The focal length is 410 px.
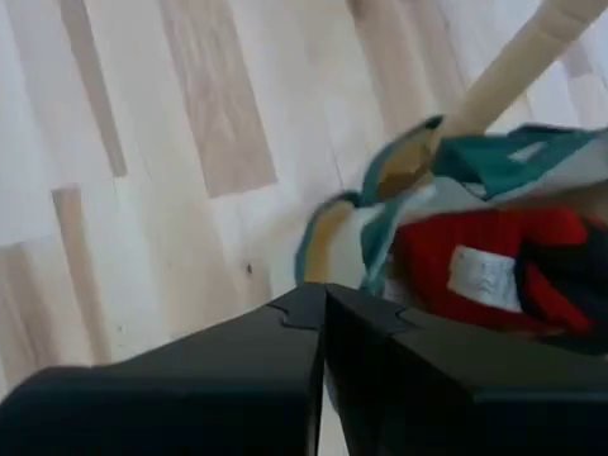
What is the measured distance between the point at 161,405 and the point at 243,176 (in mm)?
232

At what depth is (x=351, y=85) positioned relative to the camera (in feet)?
0.964

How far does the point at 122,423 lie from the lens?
37 mm

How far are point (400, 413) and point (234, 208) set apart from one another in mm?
208

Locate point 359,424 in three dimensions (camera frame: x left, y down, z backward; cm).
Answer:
(-1.0, 3.7, -7.8)

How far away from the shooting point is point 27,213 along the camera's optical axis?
0.731ft

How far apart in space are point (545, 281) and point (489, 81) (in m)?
0.097

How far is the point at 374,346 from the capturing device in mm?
68

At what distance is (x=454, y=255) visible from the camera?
225 millimetres

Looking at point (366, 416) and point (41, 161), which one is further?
point (41, 161)

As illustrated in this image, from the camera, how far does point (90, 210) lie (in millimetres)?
233

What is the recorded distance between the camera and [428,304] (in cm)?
25.9

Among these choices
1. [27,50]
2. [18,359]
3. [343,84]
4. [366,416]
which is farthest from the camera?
[343,84]

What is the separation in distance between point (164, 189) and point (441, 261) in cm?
16.8

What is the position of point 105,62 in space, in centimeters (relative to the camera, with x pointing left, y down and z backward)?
(12.2, -10.2, -24.6)

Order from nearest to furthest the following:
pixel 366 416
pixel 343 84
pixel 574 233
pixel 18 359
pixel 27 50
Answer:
pixel 366 416 < pixel 574 233 < pixel 18 359 < pixel 27 50 < pixel 343 84

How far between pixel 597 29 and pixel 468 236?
29.0 cm

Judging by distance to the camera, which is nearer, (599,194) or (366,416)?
(366,416)

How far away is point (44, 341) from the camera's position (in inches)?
8.54

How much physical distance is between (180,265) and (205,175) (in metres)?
0.058

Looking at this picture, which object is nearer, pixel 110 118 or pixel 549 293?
pixel 549 293

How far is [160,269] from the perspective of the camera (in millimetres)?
239

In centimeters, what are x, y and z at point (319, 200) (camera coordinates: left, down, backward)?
(-1.0, -1.8, -27.4)
